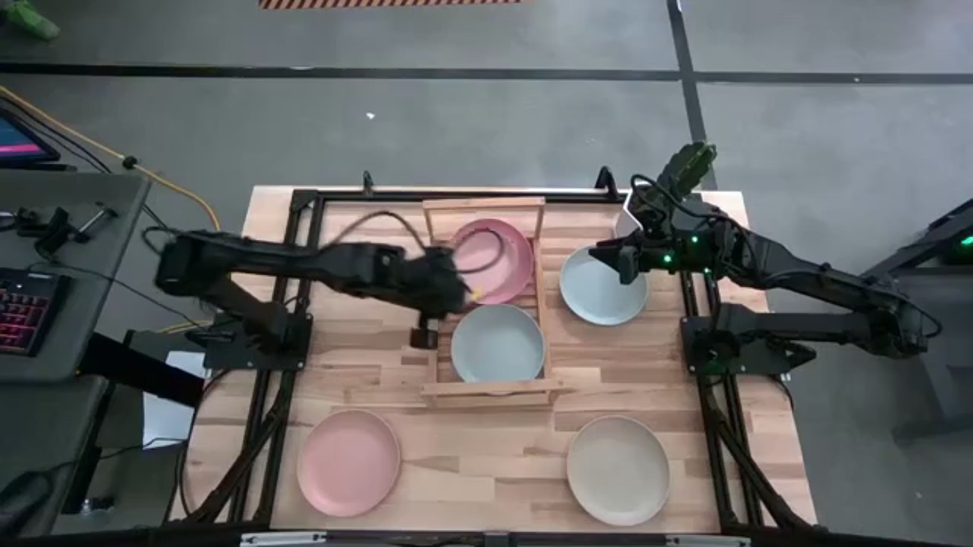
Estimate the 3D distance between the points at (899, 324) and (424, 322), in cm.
70.9
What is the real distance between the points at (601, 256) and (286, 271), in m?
0.505
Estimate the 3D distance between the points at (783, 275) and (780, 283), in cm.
2.5
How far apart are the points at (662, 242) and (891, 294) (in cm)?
31.6
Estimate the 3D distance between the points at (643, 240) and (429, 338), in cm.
38.9
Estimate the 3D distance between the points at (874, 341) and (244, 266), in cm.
91.7
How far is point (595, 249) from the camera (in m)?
0.843
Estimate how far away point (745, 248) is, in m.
0.720
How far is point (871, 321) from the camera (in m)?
0.705
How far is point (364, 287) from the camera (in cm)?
69.4
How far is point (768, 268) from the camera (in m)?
0.702
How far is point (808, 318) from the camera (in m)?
0.820
